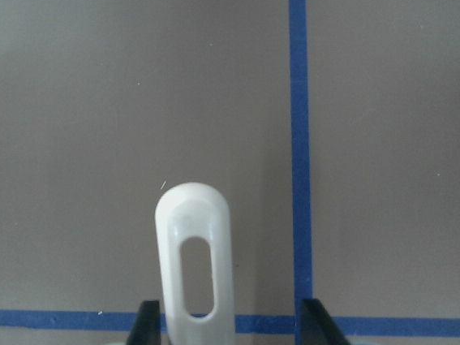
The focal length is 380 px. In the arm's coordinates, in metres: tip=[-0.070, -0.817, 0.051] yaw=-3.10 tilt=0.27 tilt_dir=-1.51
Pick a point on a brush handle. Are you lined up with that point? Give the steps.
Brush handle: pixel (194, 273)
Spot straight below the gripper: (227, 308)
Offset right in the image: about -0.017 m
Offset up in the image: about 0.018 m
Image right, in the arm's axes = (cos(yaw), sin(yaw)) = (cos(-3.10), sin(-3.10)) = (-0.999, -0.042)
Image up, in the arm's axes = (-sin(yaw), cos(yaw)) = (0.042, -0.999)
Move = offset right * image right + offset up * image up = -0.017 * (-0.999, -0.042) + 0.018 * (0.042, -0.999) = (0.018, -0.017) m
Goal = tip + move = (-0.070, -0.817) + (0.018, -0.017) = (-0.052, -0.834) m
Distance to move = sqrt(0.018^2 + (-0.017)^2) = 0.025 m
Lined up (within 0.02 m)? 0.025 >= 0.02, so no
